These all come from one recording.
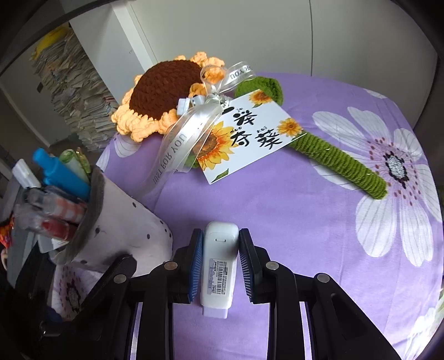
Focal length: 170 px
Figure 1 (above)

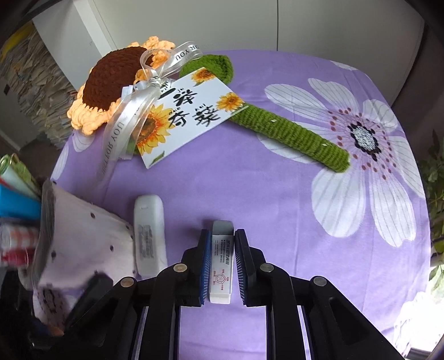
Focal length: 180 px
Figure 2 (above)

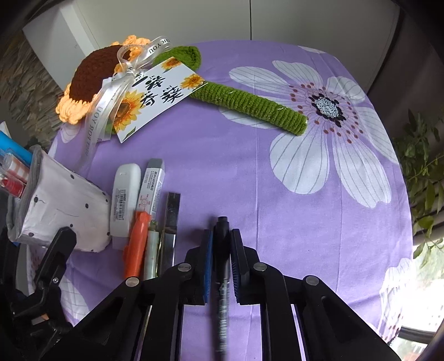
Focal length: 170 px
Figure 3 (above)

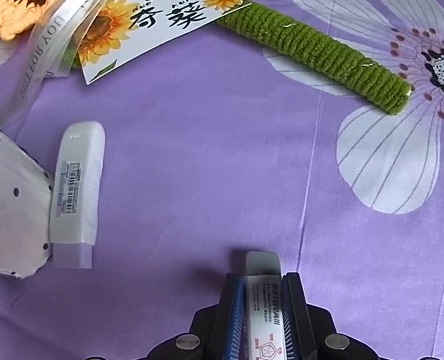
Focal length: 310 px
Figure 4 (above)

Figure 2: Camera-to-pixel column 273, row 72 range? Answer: Approximately 219 millimetres
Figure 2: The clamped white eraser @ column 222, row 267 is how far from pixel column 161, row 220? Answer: Approximately 59 millimetres
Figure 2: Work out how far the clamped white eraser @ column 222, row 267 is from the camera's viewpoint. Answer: Approximately 110 millimetres
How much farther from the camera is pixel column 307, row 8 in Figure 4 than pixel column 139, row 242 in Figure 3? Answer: 88 millimetres
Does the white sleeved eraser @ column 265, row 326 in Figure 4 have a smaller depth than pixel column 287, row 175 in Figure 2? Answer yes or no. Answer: Yes
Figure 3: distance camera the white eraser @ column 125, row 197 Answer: Approximately 129 millimetres
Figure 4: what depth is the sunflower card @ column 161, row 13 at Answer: Approximately 176 millimetres
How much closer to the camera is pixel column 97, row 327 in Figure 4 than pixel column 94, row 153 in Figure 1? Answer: 1084 millimetres
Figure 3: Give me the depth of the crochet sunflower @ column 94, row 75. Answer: Approximately 157 millimetres
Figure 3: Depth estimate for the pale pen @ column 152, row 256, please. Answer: Approximately 117 millimetres
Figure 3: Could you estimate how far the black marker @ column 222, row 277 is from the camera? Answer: Approximately 112 millimetres
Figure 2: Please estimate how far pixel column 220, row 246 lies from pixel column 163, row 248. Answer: Approximately 45 millimetres
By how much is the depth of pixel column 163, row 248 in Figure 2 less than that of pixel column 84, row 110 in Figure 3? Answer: 49 millimetres
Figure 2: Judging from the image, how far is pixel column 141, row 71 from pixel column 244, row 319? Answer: Approximately 278 millimetres
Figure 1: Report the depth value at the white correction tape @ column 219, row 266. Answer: Approximately 111 millimetres
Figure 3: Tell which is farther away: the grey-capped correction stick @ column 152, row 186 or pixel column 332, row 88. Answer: Pixel column 332, row 88
